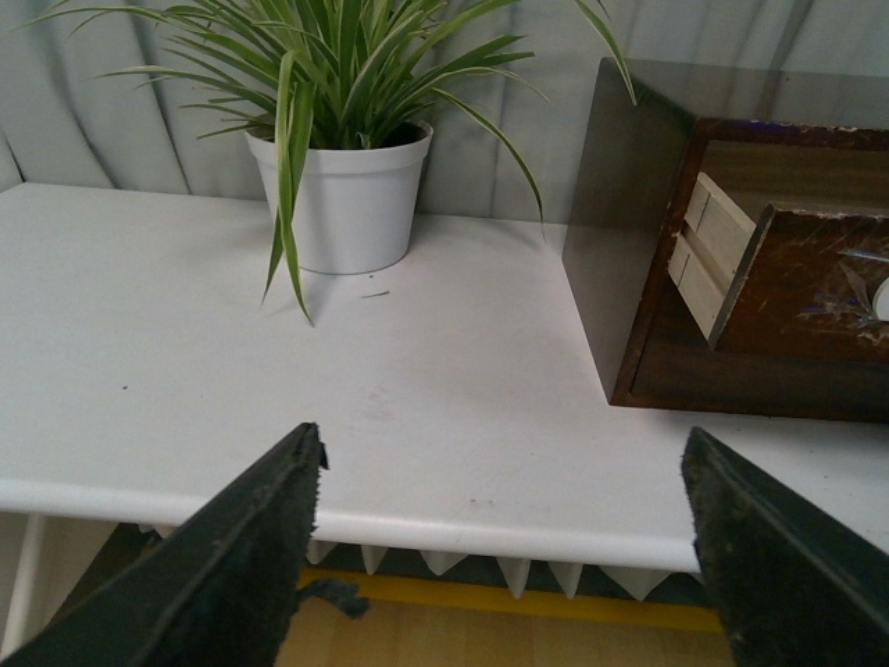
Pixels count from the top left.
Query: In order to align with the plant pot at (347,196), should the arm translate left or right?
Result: Left
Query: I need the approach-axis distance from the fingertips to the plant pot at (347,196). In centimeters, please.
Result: 42.3 cm
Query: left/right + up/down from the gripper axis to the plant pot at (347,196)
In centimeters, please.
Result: Left: 9.7 cm; down: 7.1 cm
